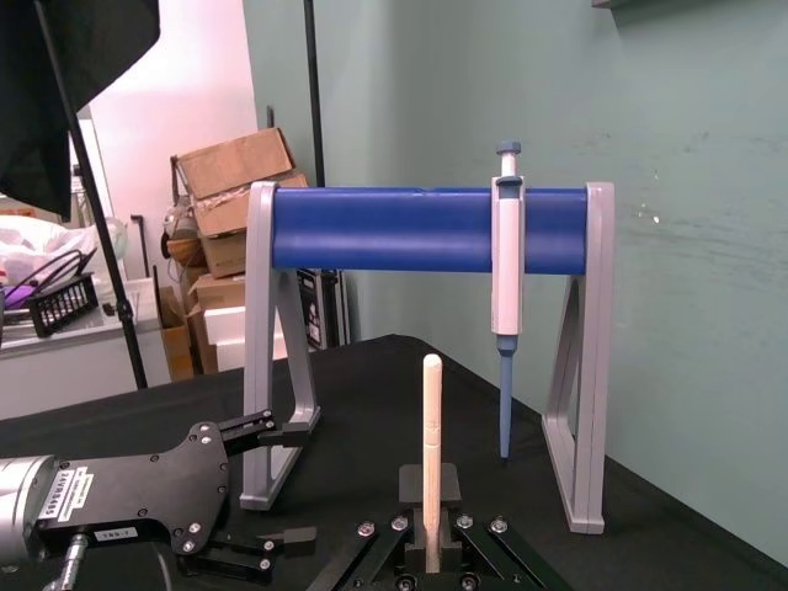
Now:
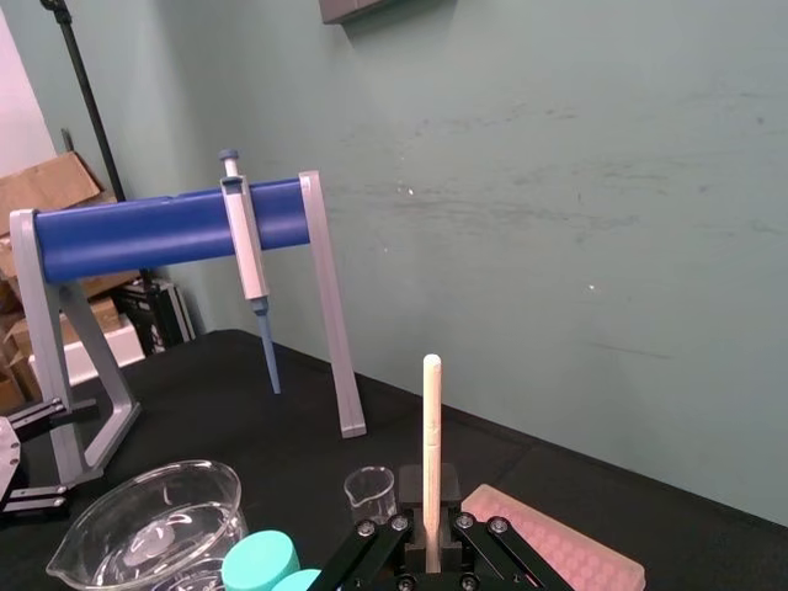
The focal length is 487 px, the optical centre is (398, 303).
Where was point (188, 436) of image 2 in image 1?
[373, 466]
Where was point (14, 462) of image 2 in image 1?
[221, 489]
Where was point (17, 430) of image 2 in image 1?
[226, 442]
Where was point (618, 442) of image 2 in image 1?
out of view
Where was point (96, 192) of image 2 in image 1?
[288, 168]
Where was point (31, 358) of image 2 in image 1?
[206, 314]
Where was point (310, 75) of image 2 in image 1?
[552, 68]
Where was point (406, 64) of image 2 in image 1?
[697, 61]
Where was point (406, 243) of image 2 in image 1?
[633, 278]
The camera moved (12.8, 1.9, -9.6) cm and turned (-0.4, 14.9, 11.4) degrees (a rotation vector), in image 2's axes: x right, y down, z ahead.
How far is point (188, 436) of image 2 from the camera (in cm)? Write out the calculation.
In image 1: (373, 466)
Lens distortion: small
With the camera's turn undone = (373, 466) rotated by (0.4, -14.9, -11.4) degrees = (277, 483)
Parallax in x = 277 - 188 = 89 px
Pixels from centre = 277 - 398 = -121 px
Depth = (focal length · move right - pixels from centre · move ahead) / parallax = (487 · 12.8 - (-121) · (-9.6)) / 89 = (6233.6 - 1161.6) / 89 = 5072 / 89 = 57.0 cm
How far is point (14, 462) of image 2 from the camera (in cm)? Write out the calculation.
In image 1: (221, 489)
Lens distortion: small
With the camera's turn undone = (221, 489) rotated by (0.4, -14.9, -11.4) degrees = (109, 558)
Parallax in y = 558 - 462 = 96 px
Pixels from centre = 558 - 303 = 255 px
Depth = (focal length · move down - pixels from centre · move ahead) / parallax = (487 · 1.9 - 255 · (-9.6)) / 96 = (925.3 - (-2448)) / 96 = 3373.3 / 96 = 35.1 cm
